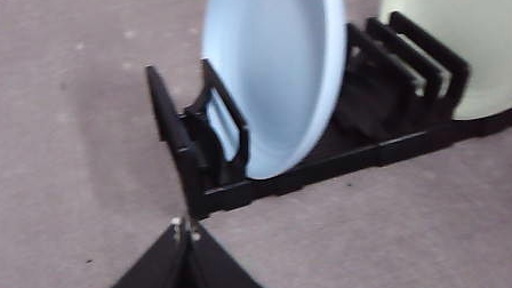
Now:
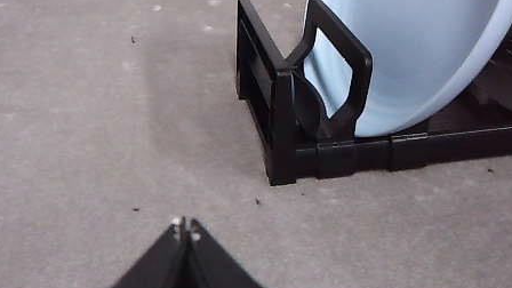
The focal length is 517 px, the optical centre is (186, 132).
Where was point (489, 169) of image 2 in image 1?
[349, 184]
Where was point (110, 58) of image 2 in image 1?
[46, 110]
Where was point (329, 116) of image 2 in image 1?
[228, 160]
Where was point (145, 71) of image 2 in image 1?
[79, 121]
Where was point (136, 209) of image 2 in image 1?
[90, 261]
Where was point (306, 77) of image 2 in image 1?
[209, 119]
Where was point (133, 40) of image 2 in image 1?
[63, 87]
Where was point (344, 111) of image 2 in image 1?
[236, 162]
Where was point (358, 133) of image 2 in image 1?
[249, 175]
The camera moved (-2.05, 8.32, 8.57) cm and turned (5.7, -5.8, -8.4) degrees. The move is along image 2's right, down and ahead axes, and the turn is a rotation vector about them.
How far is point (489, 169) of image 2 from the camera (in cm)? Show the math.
In image 1: (349, 184)
Lens distortion: small
Without the rotation = (349, 184) rotated by (-5.7, 5.8, 8.4) degrees = (398, 268)
Disparity in y = 268 - 169 = 99 px
Pixels from centre = 268 - 132 = 136 px
Depth = (focal length · move down - pixels from centre · move ahead) / disparity = (517 · 8.32 - 136 · 8.57) / 99 = (4301.44 - 1165.52) / 99 = 3135.92 / 99 = 31.7 cm
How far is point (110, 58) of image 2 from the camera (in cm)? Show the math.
In image 1: (46, 110)
Lens distortion: small
Without the rotation = (46, 110) rotated by (-5.7, 5.8, 8.4) degrees = (102, 145)
Disparity in y = 145 - 58 = 87 px
Pixels from centre = 145 - 132 = 13 px
Depth = (focal length · move down - pixels from centre · move ahead) / disparity = (517 · 8.32 - 13 · 8.57) / 87 = (4301.44 - 111.41) / 87 = 4190.03 / 87 = 48.2 cm
